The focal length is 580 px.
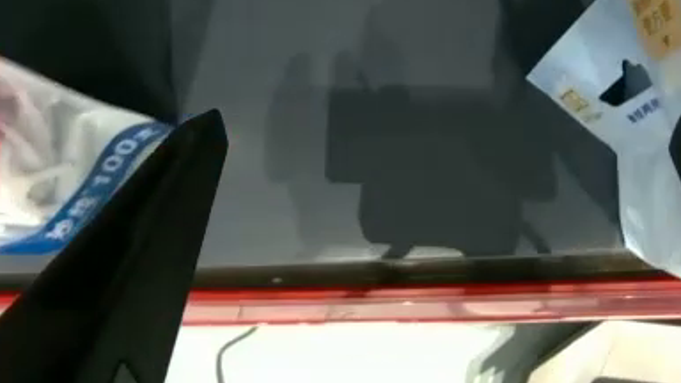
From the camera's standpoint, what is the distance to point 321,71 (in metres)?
0.213

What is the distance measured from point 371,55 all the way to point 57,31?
128 millimetres

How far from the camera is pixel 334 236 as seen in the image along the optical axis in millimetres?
212

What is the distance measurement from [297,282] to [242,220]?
0.030 metres

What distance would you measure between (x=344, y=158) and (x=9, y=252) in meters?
0.126

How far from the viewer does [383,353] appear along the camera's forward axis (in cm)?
120.8

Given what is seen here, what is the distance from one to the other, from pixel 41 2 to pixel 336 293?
16.5 centimetres

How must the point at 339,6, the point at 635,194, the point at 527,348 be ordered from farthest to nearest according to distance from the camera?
1. the point at 527,348
2. the point at 339,6
3. the point at 635,194

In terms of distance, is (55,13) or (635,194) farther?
(55,13)

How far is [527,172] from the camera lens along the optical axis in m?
0.198

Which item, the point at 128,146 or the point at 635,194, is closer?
the point at 635,194

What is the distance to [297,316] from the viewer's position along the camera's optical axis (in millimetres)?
218

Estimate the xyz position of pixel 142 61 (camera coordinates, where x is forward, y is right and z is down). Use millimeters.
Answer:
(231, -76, -50)

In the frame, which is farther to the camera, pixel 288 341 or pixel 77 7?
pixel 288 341

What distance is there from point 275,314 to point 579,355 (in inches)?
32.01

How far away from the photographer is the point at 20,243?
0.717ft

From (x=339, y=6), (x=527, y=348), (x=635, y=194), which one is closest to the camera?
(x=635, y=194)

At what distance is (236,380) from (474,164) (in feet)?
3.910

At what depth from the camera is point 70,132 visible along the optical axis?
0.186 metres

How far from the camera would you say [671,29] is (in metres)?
0.111

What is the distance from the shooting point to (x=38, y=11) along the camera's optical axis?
242mm

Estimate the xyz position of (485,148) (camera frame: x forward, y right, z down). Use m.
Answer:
(0.202, 0.051, -0.015)

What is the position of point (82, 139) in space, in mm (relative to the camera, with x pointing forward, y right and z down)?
(193, -81, -17)
